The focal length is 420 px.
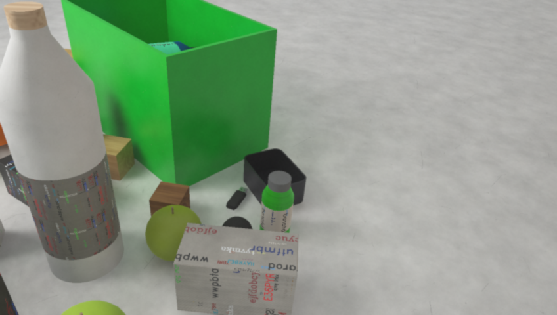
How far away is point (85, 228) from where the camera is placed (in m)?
0.464

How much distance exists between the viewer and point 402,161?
0.776 m

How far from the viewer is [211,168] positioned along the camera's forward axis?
0.687 m

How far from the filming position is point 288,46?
1222mm

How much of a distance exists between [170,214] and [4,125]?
0.202 metres

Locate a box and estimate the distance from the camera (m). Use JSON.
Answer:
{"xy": [236, 271], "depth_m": 0.440}

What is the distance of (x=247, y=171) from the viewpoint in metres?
0.663

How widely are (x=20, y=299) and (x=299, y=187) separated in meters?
0.378

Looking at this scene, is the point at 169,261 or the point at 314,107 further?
the point at 314,107

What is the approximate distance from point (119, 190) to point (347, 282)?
14.37 inches

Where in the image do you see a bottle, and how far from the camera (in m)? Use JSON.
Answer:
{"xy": [58, 149], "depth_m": 0.402}

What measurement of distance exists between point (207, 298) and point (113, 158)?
28.9cm

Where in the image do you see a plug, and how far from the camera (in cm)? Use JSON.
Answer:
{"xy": [236, 198], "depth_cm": 64.0}

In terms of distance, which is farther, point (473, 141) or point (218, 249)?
point (473, 141)

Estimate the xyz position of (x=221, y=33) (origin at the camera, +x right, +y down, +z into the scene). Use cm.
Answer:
(-10.1, -21.7, 74.2)

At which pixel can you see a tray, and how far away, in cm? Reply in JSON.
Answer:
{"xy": [270, 165], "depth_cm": 71.2}

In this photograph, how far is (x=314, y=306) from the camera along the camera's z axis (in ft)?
1.655

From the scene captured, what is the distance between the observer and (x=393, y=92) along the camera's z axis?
1017 millimetres

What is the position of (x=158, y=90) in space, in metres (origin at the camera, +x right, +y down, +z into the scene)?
(-0.162, -0.091, 0.573)

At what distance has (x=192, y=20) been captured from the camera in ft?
2.575

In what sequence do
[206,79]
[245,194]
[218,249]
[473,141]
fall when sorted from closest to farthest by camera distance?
[218,249]
[206,79]
[245,194]
[473,141]
